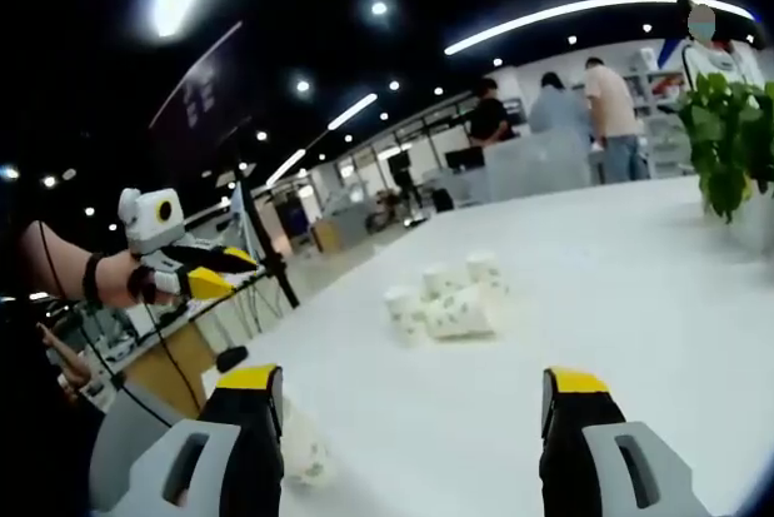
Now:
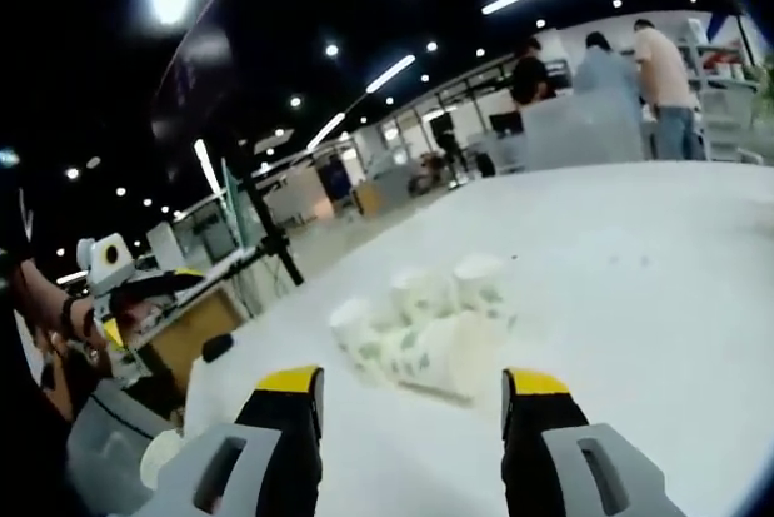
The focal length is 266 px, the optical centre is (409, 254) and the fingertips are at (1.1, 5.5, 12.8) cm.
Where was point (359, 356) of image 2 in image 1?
[410, 321]
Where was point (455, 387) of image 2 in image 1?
[487, 323]
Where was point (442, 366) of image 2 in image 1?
[476, 309]
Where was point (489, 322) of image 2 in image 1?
[493, 289]
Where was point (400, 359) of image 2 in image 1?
[445, 314]
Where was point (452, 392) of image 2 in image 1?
[483, 330]
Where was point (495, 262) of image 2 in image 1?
[493, 253]
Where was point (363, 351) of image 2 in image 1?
[413, 316]
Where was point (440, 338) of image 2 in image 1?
[471, 296]
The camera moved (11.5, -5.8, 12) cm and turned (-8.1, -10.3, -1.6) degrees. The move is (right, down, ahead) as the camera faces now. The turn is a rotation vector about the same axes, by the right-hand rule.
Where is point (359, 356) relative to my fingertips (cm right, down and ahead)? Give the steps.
Match in image 1: (410, 321)
Lens distortion: small
Without the rotation = (410, 321) rotated by (8.1, 10.3, 1.6) degrees = (456, 283)
Disparity in x = 456 - 359 = 97 px
Pixels from centre = 456 - 409 = 47 px
Depth = (focal length * move right - pixels from centre * move ahead) / disparity = (266 * 11.5 - 47 * 12) / 97 = (3059 - 564) / 97 = 2495 / 97 = 25.7 cm
Right of the camera ≈ -5.2 cm
Down from the camera ≈ 10.6 cm
From the fingertips = (right, down, depth) - fingertips = (-5.2, 10.6, 25.7) - (1.1, 5.5, 12.8) = (-6.3, 5.1, 12.9) cm
Between the fingers? no
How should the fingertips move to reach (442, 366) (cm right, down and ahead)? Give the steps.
Match in image 1: (476, 309)
Lens distortion: small
Without the rotation = (476, 309) rotated by (8.1, 10.3, 1.6) degrees = (527, 275)
Disparity in y = 275 - 366 = -91 px
Pixels from centre = 275 - 254 = 21 px
Depth = (focal length * move down - pixels from centre * move ahead) / disparity = (266 * (-5.8) - 21 * 12) / (-91) = (-1542.8 - 252) / (-91) = -1794.8 / (-91) = 19.7 cm
Right of the camera ≈ 2.6 cm
Down from the camera ≈ 8.9 cm
From the fingertips = (right, down, depth) - fingertips = (2.6, 8.9, 19.7) - (1.1, 5.5, 12.8) = (1.5, 3.4, 6.9) cm
Between the fingers? no
